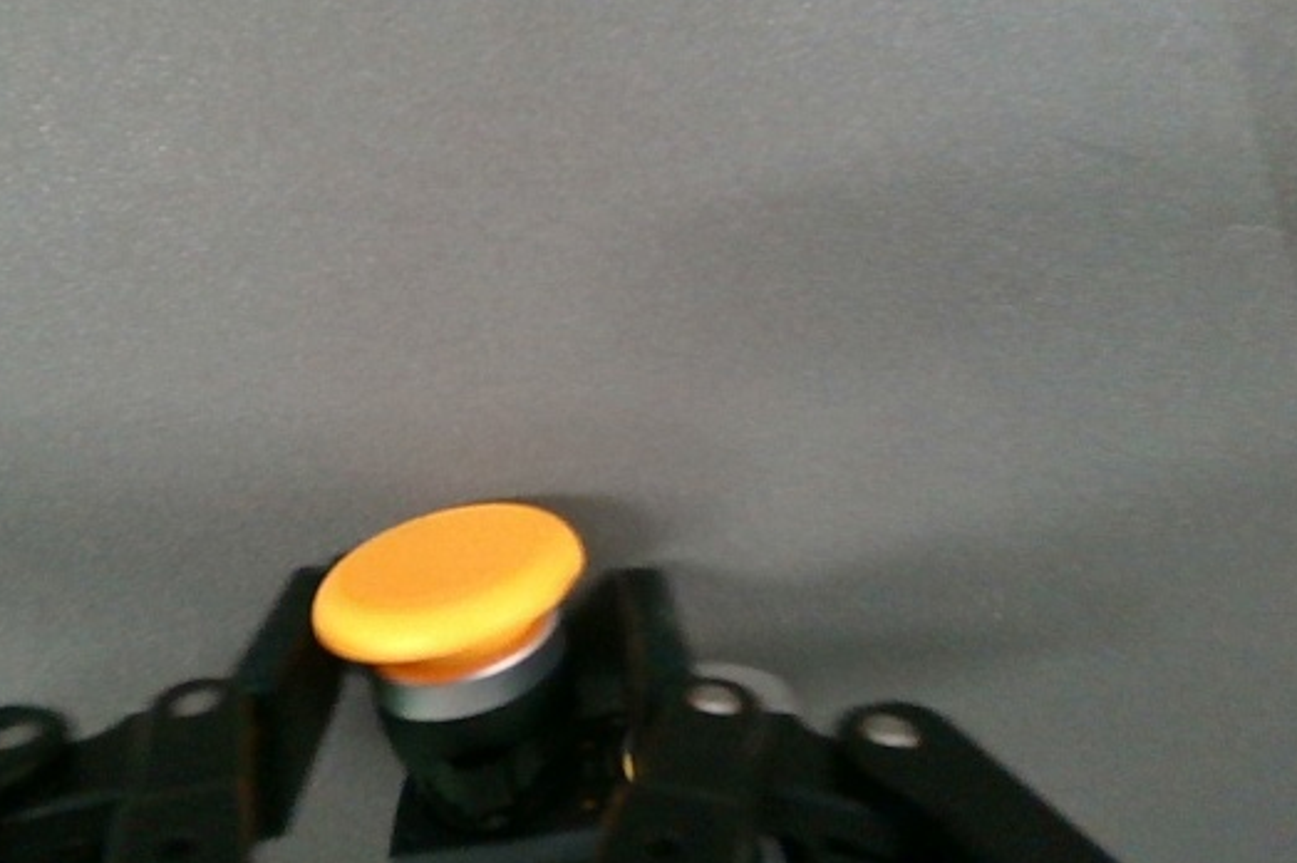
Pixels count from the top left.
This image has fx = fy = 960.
grip width for the yellow button ... 38mm
